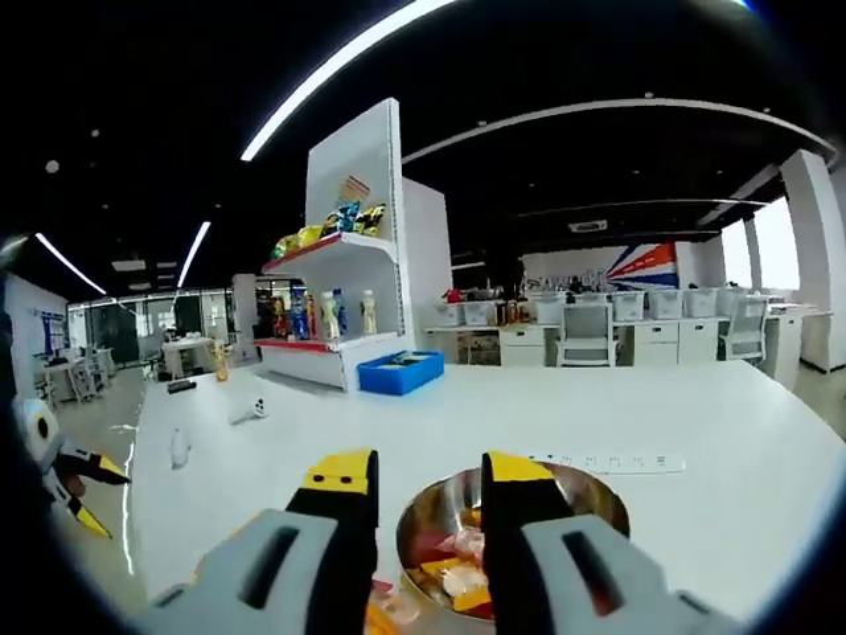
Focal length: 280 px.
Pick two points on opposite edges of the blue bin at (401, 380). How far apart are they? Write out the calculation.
Actual size ≈ 30.2 cm
Edges: (358, 377), (443, 371)
Apparent size = √((443 - 358)² + (377 - 371)²) = 85 px
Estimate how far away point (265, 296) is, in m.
6.33
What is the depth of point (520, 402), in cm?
67.3
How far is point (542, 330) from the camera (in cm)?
220.7
